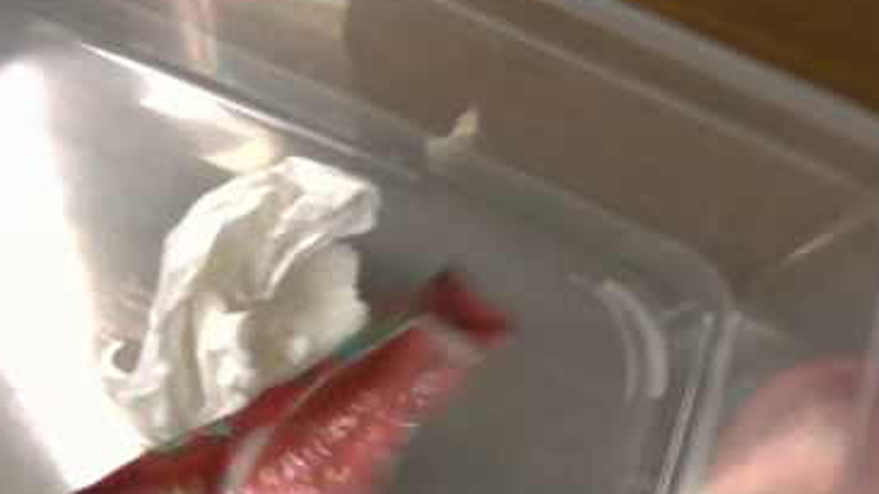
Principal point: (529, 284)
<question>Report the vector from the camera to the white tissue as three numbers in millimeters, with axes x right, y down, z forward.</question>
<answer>-65, 6, 192</answer>
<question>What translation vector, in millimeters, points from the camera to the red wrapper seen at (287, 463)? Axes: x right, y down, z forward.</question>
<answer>-60, 45, 194</answer>
